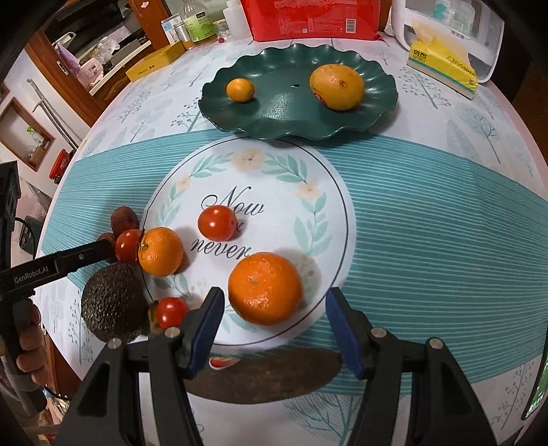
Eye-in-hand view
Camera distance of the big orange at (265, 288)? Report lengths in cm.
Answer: About 11.0 centimetres.
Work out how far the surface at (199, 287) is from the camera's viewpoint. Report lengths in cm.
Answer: 15.3 centimetres.
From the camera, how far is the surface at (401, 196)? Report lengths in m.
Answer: 0.148 metres from the camera.
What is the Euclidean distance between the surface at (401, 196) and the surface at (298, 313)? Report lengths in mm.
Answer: Roughly 123 millimetres.
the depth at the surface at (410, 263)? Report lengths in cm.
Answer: Looks like 13.1 centimetres.
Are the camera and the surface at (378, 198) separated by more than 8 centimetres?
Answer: Yes.
